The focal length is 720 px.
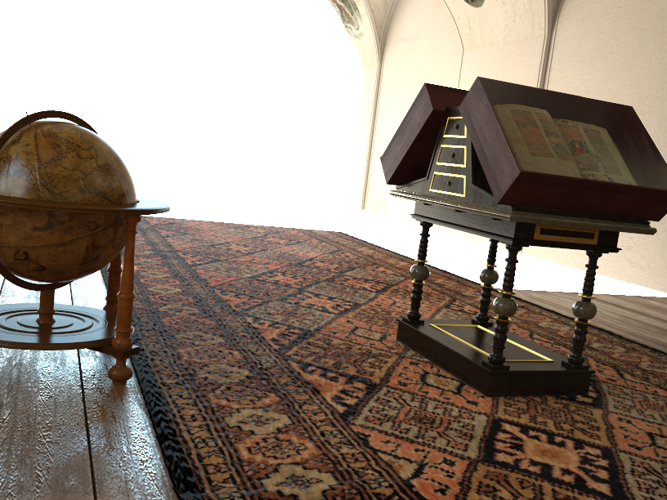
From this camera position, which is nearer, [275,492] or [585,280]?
[275,492]

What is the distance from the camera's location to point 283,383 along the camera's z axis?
4.29 m

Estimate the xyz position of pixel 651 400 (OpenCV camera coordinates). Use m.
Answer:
(2.15, 1.02, 4.77)

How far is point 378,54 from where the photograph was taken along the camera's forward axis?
822 inches

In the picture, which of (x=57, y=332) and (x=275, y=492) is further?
(x=57, y=332)

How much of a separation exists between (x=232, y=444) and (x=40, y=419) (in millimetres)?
918

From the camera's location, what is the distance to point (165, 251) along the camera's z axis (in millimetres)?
8850

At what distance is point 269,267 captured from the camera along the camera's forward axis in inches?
336

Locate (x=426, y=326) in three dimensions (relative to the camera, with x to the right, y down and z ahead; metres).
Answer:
(0.71, 0.58, 5.48)

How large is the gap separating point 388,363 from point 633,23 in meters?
9.30

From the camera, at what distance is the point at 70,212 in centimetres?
379

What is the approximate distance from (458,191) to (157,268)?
13.0 ft

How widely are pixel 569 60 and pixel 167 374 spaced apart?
36.8ft

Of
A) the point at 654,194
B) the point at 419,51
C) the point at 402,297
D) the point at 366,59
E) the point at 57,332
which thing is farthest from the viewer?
the point at 366,59

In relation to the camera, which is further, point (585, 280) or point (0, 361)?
point (585, 280)

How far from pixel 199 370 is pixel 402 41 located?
1695 cm

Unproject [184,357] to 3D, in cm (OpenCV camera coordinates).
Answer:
(-94, 68, 459)

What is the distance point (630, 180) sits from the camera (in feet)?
14.0

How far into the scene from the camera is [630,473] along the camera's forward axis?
11.4ft

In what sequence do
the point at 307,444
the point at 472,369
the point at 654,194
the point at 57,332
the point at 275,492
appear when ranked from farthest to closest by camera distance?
the point at 472,369 → the point at 654,194 → the point at 57,332 → the point at 307,444 → the point at 275,492

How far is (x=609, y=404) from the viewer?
4.57 metres

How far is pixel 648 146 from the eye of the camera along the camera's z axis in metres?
4.61

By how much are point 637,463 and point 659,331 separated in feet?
14.3
